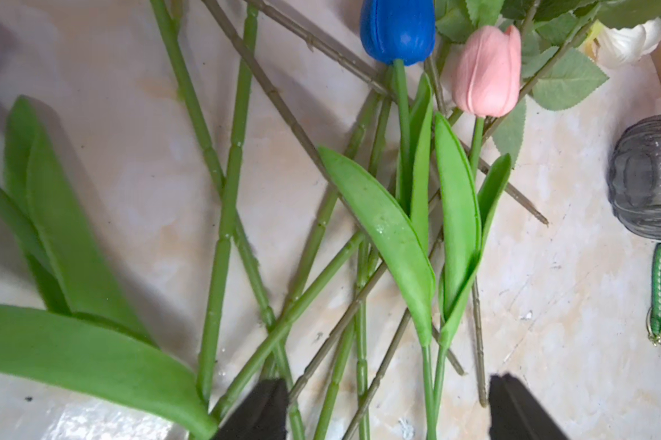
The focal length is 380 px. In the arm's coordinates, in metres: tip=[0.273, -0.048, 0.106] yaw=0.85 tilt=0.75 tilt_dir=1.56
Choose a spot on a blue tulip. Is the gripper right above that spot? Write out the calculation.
Blue tulip: at (399, 4)
Spot straight below the gripper: (270, 303)
Gap right in the picture: about 0.041 m
Gap up in the picture: about 0.117 m
Picture right, in the arm's axes = (cos(yaw), sin(yaw)) = (cos(0.85), sin(0.85)) = (0.660, 0.751)
Picture up, in the arm's axes = (-sin(yaw), cos(yaw)) = (-0.751, 0.660)
Move = gap right * picture right + gap up * picture up = 0.041 * (0.660, 0.751) + 0.117 * (-0.751, 0.660) = (-0.061, 0.108) m
Goal = tip + move = (0.273, -0.048) + (-0.061, 0.108) = (0.212, 0.060) m
Distance to move = sqrt((-0.061)^2 + 0.108^2) = 0.124 m
Lined up (within 0.02 m)? 0.124 >= 0.02, so no
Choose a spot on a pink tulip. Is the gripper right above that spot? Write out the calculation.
Pink tulip: at (490, 73)
Spot straight below the gripper: (270, 303)
Gap right in the picture: about 0.095 m
Gap up in the picture: about 0.098 m
Picture right, in the arm's axes = (cos(yaw), sin(yaw)) = (cos(0.85), sin(0.85)) = (0.660, 0.751)
Picture up, in the arm's axes = (-sin(yaw), cos(yaw)) = (-0.751, 0.660)
Move = gap right * picture right + gap up * picture up = 0.095 * (0.660, 0.751) + 0.098 * (-0.751, 0.660) = (-0.011, 0.136) m
Goal = tip + move = (0.273, -0.048) + (-0.011, 0.136) = (0.262, 0.088) m
Distance to move = sqrt((-0.011)^2 + 0.136^2) = 0.136 m
Lined up (within 0.02 m)? 0.136 >= 0.02, so no
